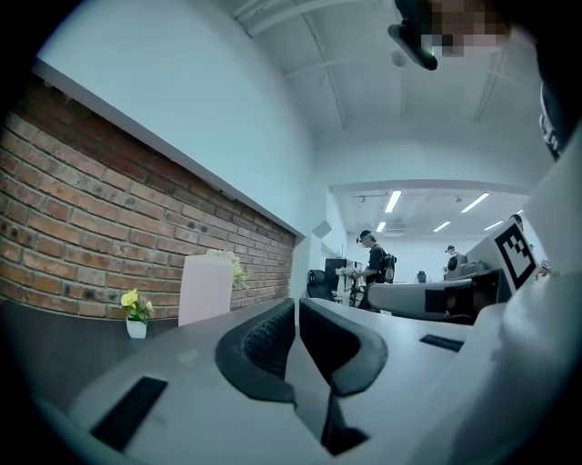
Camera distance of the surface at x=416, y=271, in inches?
144.1

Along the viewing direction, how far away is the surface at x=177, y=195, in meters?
0.493

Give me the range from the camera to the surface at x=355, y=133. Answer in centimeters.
163.6

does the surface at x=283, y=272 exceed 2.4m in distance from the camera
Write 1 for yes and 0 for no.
0

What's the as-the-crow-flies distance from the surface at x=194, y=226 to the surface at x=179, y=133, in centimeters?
40.8

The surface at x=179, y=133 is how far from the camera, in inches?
14.2

